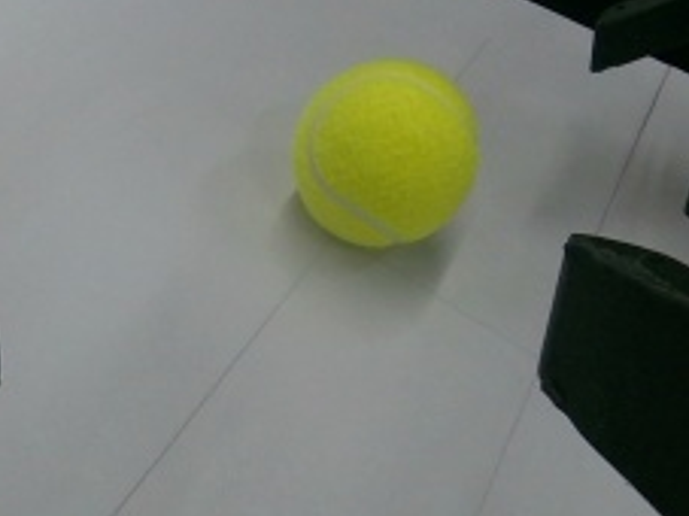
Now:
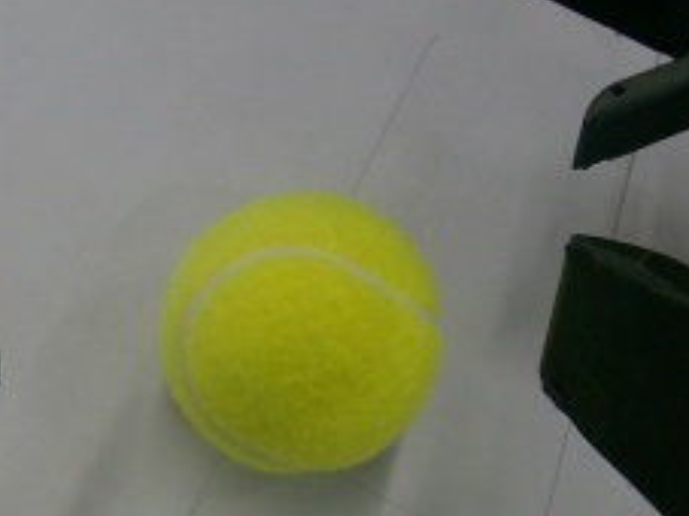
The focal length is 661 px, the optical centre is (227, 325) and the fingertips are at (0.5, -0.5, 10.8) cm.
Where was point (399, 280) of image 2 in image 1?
[453, 99]
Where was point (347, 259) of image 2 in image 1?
[420, 79]
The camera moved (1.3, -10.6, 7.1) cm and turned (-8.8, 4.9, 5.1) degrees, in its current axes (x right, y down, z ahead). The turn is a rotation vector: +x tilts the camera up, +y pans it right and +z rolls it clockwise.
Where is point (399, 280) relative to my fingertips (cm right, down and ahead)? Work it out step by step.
Same point in image 1: (453, 99)
Lens distortion: small
Without the rotation = (453, 99) rotated by (8.8, -4.9, -5.1) degrees = (378, -32)
Parallax in y = -32 - 280 = -312 px
Pixels from centre = -32 - 325 = -357 px
Depth = (focal length * move down - pixels from centre * move ahead) / parallax = (661 * (-10.6) - (-357) * 7.1) / (-312) = (-7006.6 - (-2534.7)) / (-312) = -4471.9 / (-312) = 14.3 cm
Right of the camera = (x - centre x) * depth / focal length = (399 - 227) * 14.3 / 661 = 3.7 cm
Down from the camera = (y - centre y) * depth / focal length = (280 - 325) * 14.3 / 661 = -1.0 cm
From the fingertips = (right, down, depth) - fingertips = (3.7, -1.0, 14.3) - (0.5, -0.5, 10.8) = (3.2, -0.5, 3.5) cm
Would the fingertips close on that exact spot? no
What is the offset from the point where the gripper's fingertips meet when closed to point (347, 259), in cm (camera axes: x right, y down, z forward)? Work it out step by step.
Same point in image 1: (420, 79)
Lens distortion: small
Without the rotation = (420, 79) rotated by (8.8, -4.9, -5.1) degrees = (344, -53)
Parallax in y = -53 - 259 = -312 px
Pixels from centre = -53 - 325 = -378 px
Depth = (focal length * move down - pixels from centre * move ahead) / parallax = (661 * (-10.6) - (-378) * 7.1) / (-312) = (-7006.6 - (-2683.8)) / (-312) = -4322.8 / (-312) = 13.9 cm
Right of the camera = (x - centre x) * depth / focal length = (347 - 227) * 13.9 / 661 = 2.5 cm
Down from the camera = (y - centre y) * depth / focal length = (259 - 325) * 13.9 / 661 = -1.4 cm
From the fingertips = (right, down, depth) - fingertips = (2.5, -1.4, 13.9) - (0.5, -0.5, 10.8) = (2.0, -0.9, 3.1) cm
Would the fingertips close on that exact spot? no
